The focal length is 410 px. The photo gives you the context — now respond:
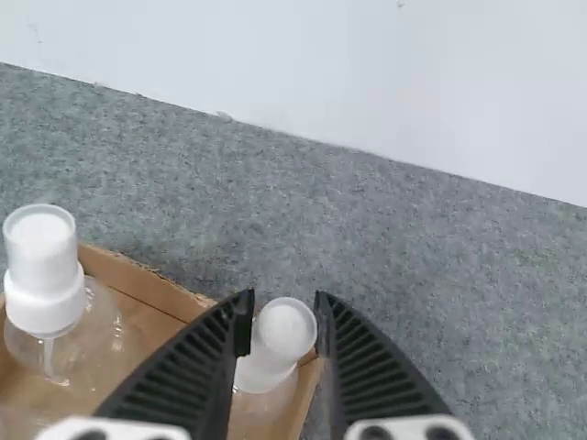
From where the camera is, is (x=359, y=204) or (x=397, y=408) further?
(x=359, y=204)

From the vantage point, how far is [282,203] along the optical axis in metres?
0.341

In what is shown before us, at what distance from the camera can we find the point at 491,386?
298 millimetres

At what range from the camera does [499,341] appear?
1.041 feet

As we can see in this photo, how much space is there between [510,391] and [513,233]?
0.140 meters

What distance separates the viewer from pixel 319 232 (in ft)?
1.102

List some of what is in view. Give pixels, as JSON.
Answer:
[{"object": "box", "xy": [138, 274]}]

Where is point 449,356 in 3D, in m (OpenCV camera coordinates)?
(0.108, 0.099, 0.302)

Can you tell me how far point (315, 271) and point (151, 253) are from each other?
0.399 feet

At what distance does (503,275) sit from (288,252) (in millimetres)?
184

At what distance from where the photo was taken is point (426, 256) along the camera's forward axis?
1.125 ft

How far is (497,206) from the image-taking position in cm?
38.5

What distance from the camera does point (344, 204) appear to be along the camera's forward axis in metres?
0.354

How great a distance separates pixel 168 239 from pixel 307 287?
0.358 feet

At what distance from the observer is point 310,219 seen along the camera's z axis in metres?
0.340

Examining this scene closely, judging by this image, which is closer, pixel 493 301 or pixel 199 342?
pixel 199 342

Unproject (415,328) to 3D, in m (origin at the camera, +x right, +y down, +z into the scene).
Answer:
(0.085, 0.080, 0.308)
